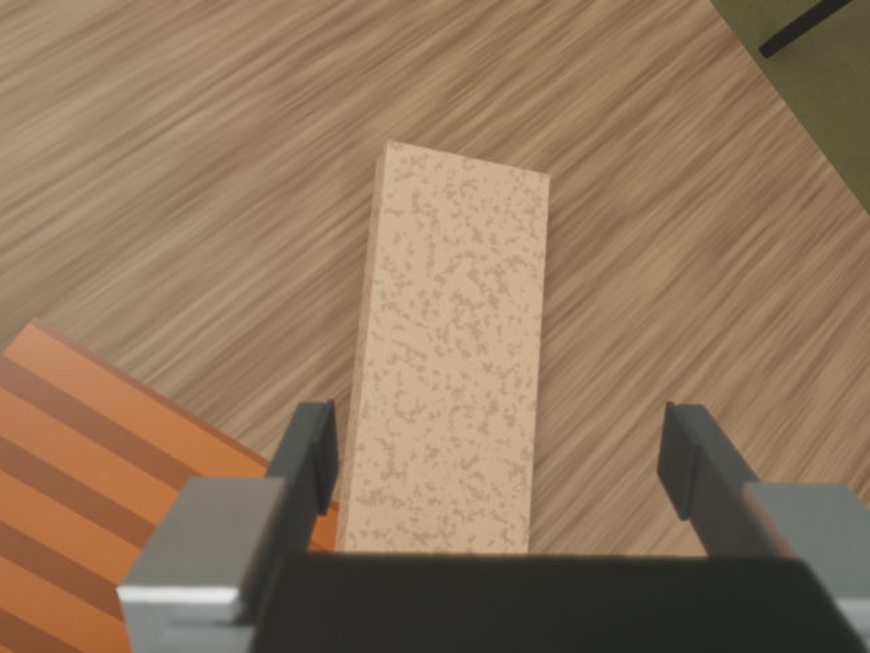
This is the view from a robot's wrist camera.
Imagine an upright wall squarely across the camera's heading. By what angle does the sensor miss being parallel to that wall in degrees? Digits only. 71
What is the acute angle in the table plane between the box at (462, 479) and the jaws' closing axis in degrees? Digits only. 85
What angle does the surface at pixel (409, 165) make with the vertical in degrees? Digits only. 90
